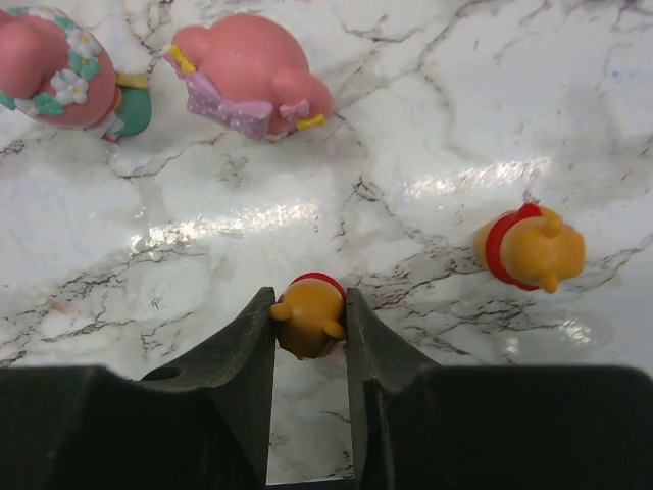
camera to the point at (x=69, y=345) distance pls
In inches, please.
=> 7.4
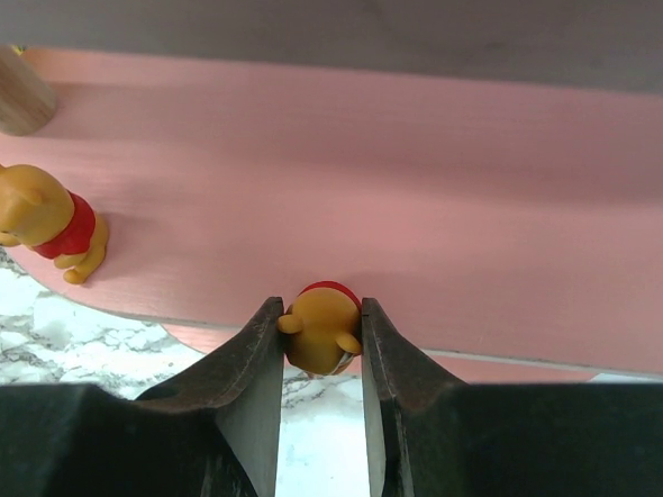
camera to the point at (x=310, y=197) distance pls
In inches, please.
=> 7.3
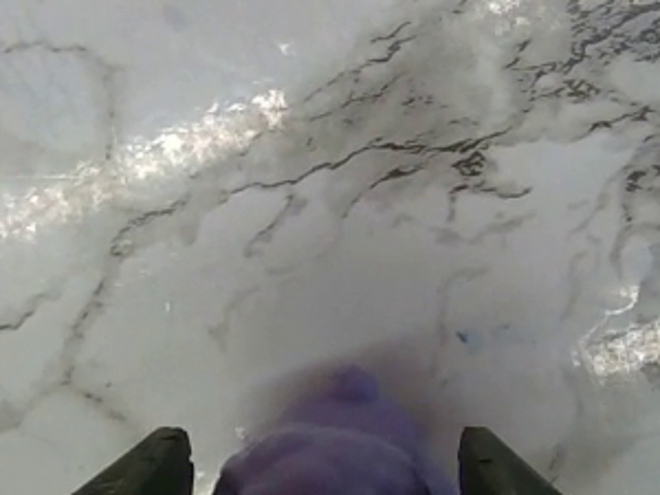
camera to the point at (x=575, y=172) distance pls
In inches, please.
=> 6.3
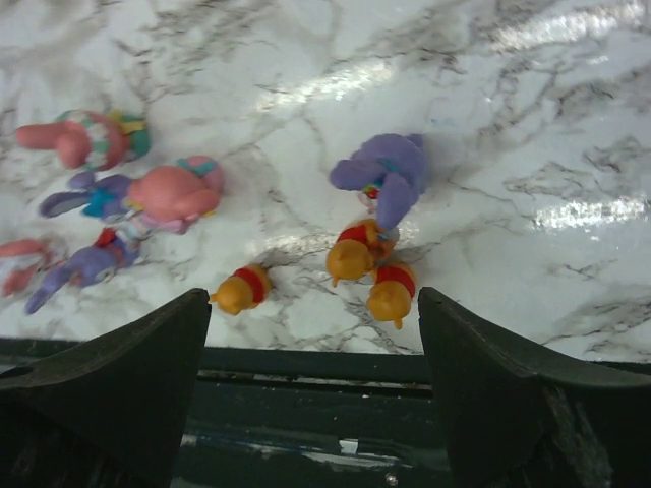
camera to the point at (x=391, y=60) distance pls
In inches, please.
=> 9.0
